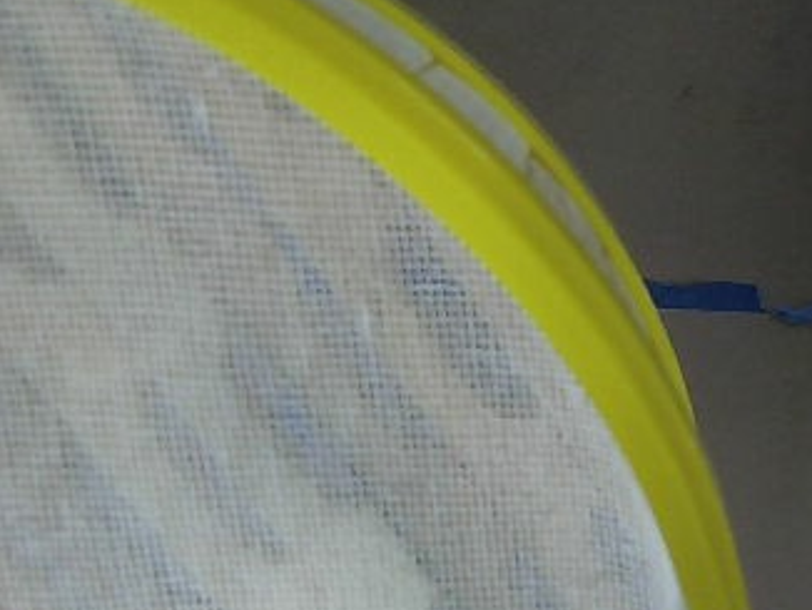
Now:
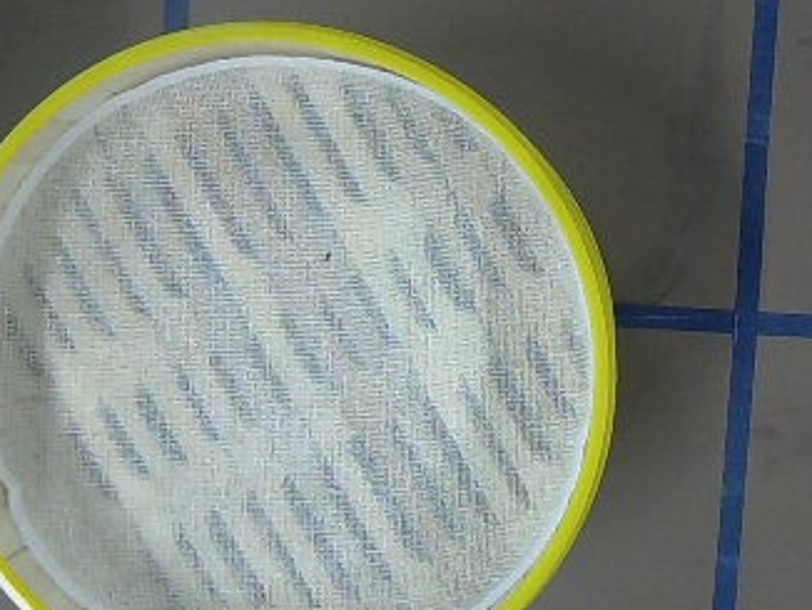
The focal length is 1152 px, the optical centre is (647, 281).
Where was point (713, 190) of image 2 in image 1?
hidden
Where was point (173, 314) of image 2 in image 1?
out of view
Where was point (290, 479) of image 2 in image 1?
out of view
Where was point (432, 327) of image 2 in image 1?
out of view
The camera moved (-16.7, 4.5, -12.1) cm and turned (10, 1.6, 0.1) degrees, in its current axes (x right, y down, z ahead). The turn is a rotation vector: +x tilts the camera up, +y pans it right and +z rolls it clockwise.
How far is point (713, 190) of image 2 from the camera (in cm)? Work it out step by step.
Match in image 1: hidden, so can't triangulate
Depth ≈ 48.4 cm
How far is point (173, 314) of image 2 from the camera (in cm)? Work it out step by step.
Match in image 1: out of view, so can't triangulate
Depth ≈ 39.4 cm
